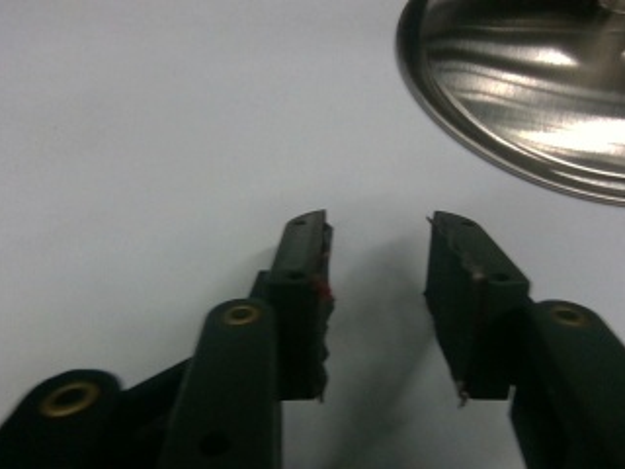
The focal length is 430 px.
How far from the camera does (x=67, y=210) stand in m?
0.14

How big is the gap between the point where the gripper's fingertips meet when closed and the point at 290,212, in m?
0.03

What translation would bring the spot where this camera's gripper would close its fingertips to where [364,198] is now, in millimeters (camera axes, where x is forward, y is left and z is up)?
(24, -4, 7)

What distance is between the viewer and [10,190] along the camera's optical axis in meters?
0.14

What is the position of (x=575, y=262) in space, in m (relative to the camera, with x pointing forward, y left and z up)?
(0.114, -0.074, -0.008)

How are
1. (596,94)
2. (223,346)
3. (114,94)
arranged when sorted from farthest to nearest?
1. (114,94)
2. (596,94)
3. (223,346)

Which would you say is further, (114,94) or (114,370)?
(114,94)

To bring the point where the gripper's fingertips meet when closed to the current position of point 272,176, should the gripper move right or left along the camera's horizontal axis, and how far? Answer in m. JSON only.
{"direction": "left", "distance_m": 0.025}

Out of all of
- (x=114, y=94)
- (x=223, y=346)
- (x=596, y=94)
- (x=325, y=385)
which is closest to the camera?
(x=223, y=346)

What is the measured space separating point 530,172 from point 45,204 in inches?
6.04

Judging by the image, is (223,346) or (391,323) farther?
(391,323)

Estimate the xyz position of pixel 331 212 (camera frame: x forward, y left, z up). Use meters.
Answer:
(0.130, -0.006, 0.007)

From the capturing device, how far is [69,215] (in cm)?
13.7

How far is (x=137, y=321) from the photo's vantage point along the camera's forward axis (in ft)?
0.38

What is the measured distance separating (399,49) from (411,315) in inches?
4.25

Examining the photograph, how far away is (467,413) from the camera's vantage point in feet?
0.32

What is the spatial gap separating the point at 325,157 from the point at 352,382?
0.07 metres

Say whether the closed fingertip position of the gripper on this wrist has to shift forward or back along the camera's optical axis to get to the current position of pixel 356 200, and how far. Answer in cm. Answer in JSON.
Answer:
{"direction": "forward", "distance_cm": 2.4}

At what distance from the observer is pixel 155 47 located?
17.8 cm

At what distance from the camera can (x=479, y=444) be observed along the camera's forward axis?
9.3 cm

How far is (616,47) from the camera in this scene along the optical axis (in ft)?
0.46

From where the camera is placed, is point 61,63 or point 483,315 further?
point 61,63

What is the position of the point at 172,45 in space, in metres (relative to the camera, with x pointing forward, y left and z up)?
(0.178, 0.057, 0.078)

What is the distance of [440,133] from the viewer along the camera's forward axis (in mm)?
143

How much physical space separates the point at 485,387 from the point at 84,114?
0.16 metres

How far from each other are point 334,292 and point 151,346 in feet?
0.16
